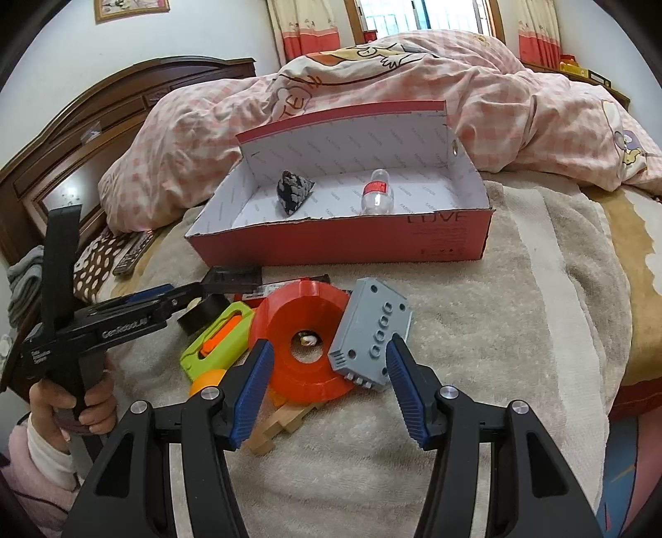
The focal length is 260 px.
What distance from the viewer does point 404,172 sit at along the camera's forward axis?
0.951 ft

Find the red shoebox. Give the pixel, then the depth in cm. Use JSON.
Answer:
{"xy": [343, 243], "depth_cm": 19.7}

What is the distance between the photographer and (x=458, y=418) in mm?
61

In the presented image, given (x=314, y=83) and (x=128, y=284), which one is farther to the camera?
(x=128, y=284)

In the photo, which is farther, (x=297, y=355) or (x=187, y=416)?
(x=297, y=355)

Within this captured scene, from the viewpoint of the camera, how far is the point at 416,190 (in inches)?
10.25

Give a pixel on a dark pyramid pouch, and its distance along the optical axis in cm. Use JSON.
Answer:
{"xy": [295, 191], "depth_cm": 26.9}

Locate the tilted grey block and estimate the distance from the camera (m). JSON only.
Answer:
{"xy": [370, 335], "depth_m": 0.139}

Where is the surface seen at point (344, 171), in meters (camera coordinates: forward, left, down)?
(0.321, -0.018, -0.144)

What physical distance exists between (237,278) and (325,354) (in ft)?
0.356

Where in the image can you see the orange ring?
(304, 343)

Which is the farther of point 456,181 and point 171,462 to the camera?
point 456,181

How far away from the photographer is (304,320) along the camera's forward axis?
0.153 meters

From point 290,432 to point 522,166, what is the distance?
1.364 ft

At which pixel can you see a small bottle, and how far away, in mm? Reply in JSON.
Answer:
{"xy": [376, 197], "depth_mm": 218}

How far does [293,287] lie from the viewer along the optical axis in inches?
5.75

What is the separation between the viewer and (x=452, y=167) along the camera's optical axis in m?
0.261

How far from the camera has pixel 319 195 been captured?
0.295 meters

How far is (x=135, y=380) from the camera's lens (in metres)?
0.171

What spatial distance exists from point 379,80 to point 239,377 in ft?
1.226

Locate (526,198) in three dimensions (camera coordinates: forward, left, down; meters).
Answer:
(0.213, -0.218, -0.089)

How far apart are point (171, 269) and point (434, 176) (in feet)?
1.138
